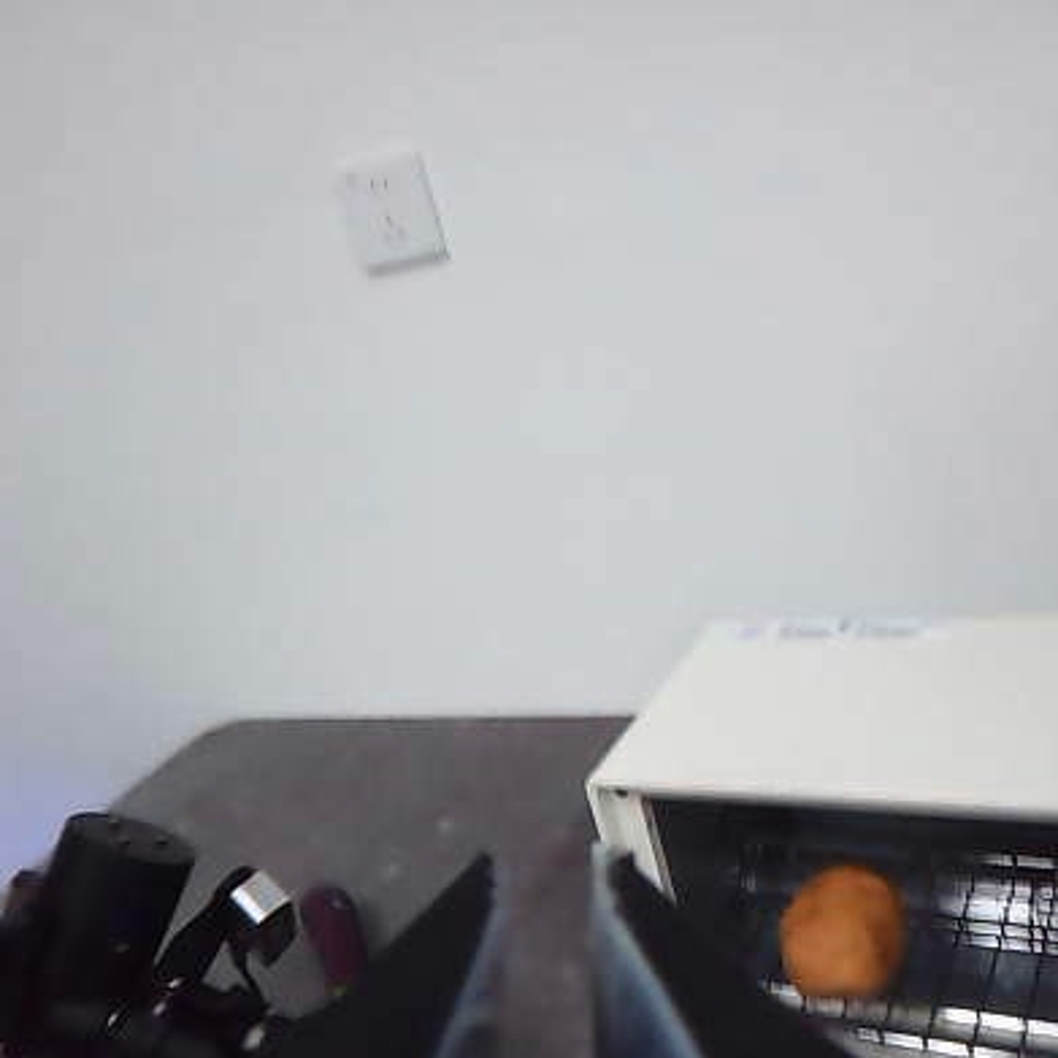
Operator: Would a person facing the camera need to reach to their left to get the potato?
Robot: yes
Operator: If the potato were slid straight up to the top edge of the photo, would it still be in the right half?
Robot: yes
